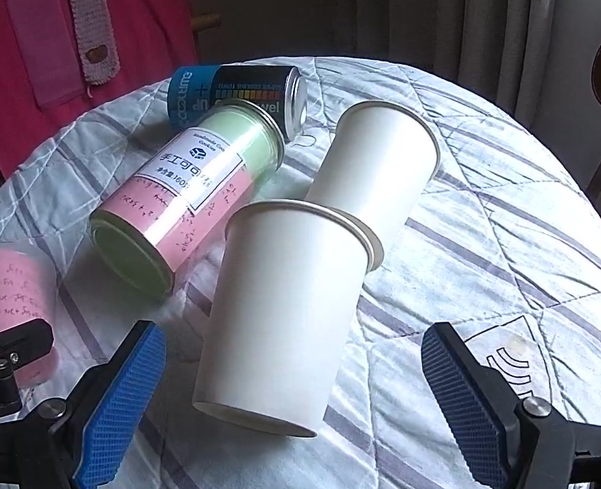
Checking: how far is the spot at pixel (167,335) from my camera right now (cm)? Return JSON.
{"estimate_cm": 21.1}

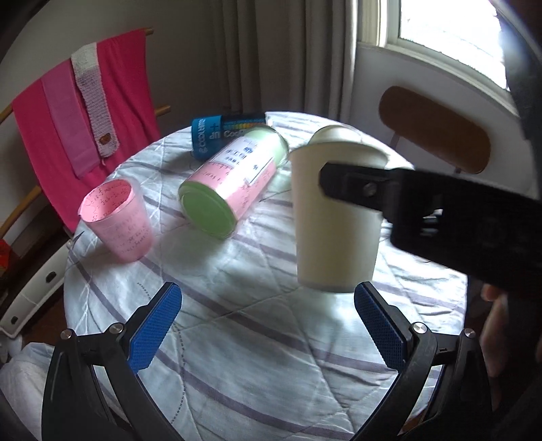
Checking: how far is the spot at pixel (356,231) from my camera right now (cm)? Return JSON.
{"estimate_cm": 11.5}

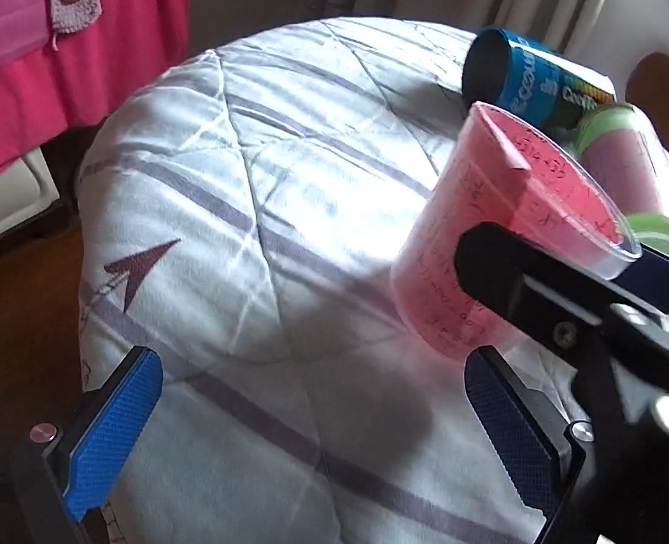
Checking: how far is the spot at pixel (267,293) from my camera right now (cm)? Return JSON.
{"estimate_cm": 13.6}

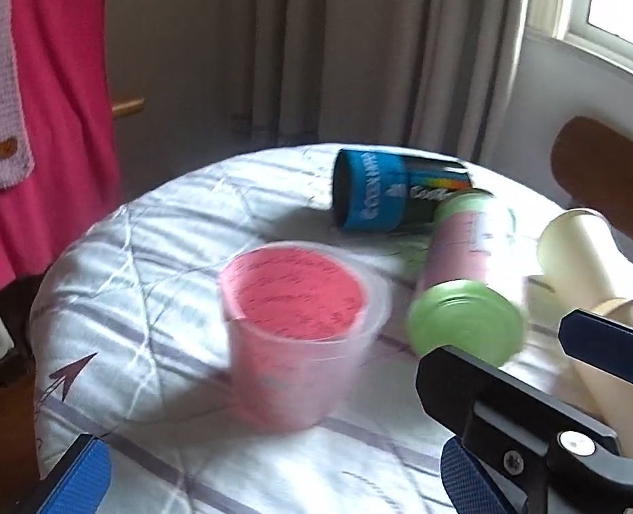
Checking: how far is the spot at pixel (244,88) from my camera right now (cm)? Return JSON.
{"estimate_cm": 127.4}

